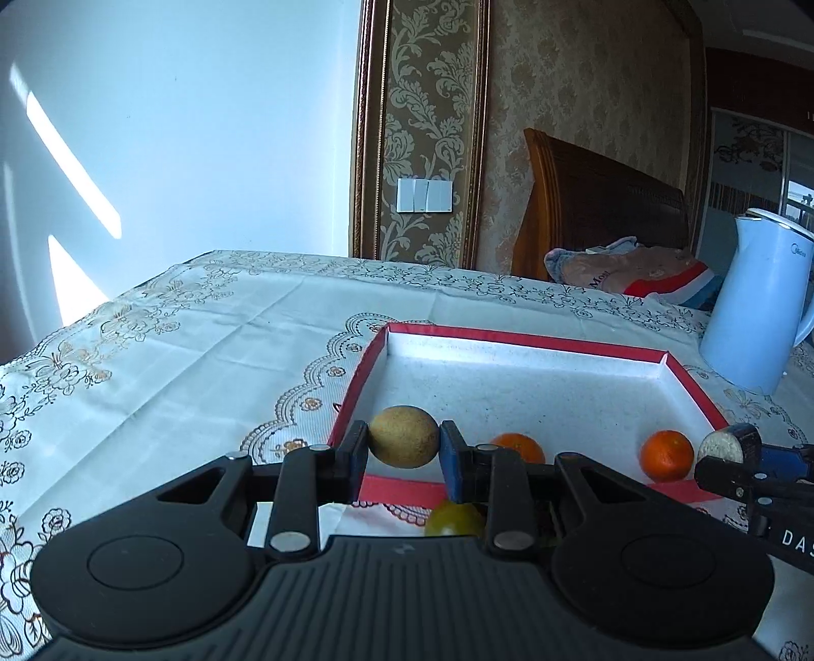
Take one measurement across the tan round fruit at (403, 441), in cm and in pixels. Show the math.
True size ≈ 2.4 cm
Edge pixels: (403, 406), (403, 468)
Apparent size = 468 - 406 = 62 px
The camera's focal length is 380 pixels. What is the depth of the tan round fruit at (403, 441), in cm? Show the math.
Depth = focal length · true size / apparent size = 380 · 2.4 / 62 = 14.7 cm
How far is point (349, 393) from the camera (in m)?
0.271
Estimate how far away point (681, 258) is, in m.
1.512
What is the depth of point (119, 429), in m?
0.243
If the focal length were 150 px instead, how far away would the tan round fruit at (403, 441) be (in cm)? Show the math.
Depth = focal length · true size / apparent size = 150 · 2.4 / 62 = 5.8 cm
